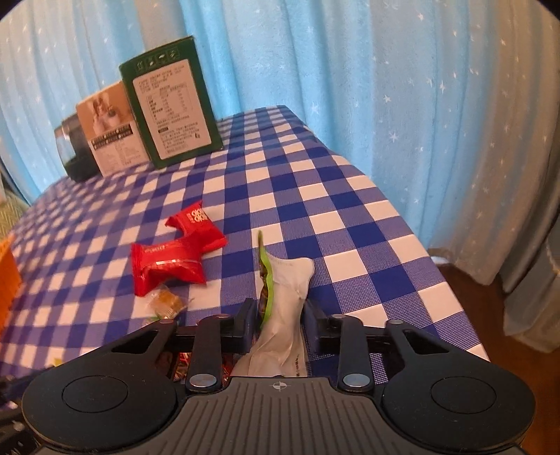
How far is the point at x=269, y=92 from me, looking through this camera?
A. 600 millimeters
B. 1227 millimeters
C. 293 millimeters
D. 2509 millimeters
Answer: A.
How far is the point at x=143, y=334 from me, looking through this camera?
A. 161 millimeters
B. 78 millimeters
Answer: B.
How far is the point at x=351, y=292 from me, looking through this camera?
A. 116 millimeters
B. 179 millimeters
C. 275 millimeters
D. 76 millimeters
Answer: B.
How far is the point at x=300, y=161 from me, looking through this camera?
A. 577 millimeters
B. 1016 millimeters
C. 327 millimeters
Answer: C.
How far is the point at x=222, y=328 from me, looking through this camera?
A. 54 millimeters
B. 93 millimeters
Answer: B.
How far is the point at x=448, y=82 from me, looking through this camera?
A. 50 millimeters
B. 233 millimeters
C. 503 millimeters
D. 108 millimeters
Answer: C.
